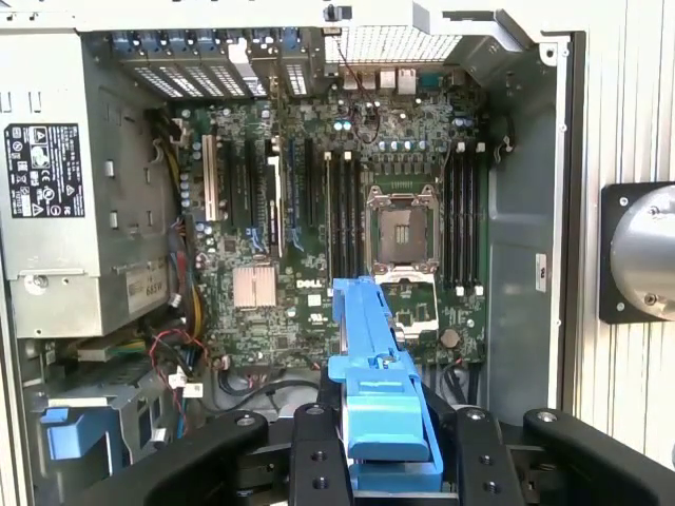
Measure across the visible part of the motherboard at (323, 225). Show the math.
True span ≈ 31.2 cm
Edges: (193, 233), (485, 216)
Span in pixels = sqrt((485 - 193)^2 + (233 - 216)^2) = 292 px
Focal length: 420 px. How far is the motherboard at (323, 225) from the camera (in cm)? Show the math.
Distance from the camera = focal length * true span / span in pixels = 420 * 31.2 / 292 = 44.9 cm
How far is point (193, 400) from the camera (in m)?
0.419
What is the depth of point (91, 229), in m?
0.294
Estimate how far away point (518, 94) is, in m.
0.370
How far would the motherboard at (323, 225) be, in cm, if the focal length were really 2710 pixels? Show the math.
Distance from the camera = focal length * true span / span in pixels = 2710 * 31.2 / 292 = 289.6 cm
